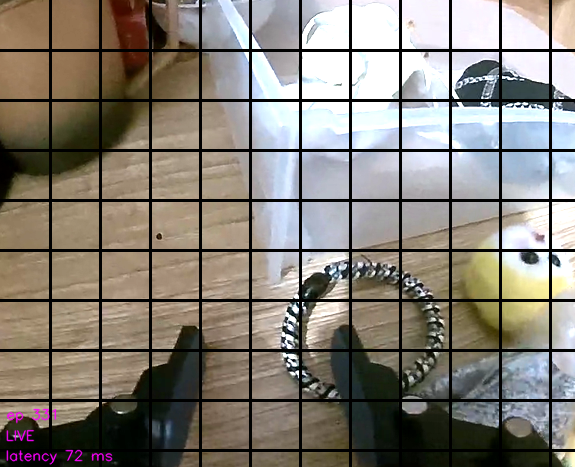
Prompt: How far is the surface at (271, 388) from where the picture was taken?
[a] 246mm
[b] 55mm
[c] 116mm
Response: c

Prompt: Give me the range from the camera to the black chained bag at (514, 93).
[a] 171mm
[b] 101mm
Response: a

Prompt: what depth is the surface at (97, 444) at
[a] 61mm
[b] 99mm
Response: a

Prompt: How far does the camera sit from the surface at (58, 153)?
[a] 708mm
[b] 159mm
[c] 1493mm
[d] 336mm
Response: b

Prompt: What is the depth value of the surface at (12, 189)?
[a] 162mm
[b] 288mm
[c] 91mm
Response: a

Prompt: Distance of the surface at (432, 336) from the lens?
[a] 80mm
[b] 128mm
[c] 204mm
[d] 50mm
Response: b

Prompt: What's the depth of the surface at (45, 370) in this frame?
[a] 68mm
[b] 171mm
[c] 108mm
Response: c

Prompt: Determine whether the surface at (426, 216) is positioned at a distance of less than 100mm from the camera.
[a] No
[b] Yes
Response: a

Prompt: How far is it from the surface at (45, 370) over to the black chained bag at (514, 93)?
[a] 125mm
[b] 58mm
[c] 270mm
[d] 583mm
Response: c

